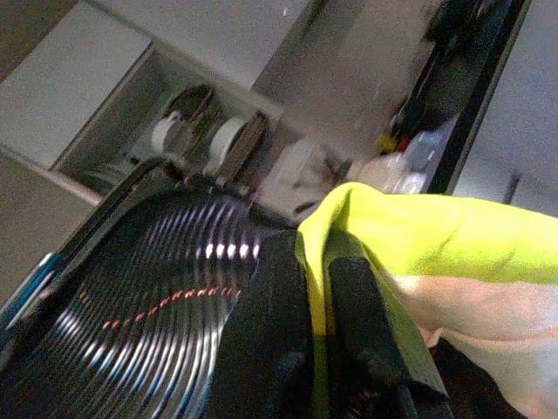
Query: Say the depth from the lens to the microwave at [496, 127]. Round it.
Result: no microwave in this image
